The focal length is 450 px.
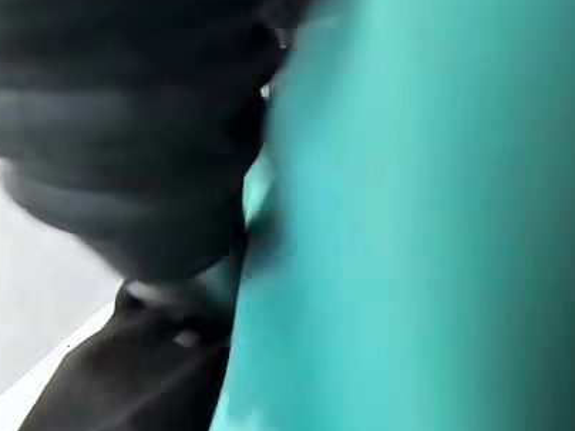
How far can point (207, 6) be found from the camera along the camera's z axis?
99 mm

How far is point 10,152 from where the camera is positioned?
0.11m

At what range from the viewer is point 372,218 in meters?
0.11

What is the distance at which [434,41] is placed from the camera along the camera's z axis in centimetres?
9.2

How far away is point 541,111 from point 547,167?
0.01 meters

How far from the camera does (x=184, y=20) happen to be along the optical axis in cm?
9.8

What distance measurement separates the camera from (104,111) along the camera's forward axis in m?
0.10

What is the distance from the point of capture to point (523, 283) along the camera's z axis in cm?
9.4

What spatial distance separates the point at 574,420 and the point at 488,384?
2.0 cm

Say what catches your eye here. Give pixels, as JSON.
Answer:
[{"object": "teal cloth", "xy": [486, 235]}]

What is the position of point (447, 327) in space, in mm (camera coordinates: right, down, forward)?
(36, 25, 96)

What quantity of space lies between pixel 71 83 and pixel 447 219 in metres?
0.09

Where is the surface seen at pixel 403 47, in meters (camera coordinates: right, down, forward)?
(0.024, -0.035, 0.095)

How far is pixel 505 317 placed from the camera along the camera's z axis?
0.310ft
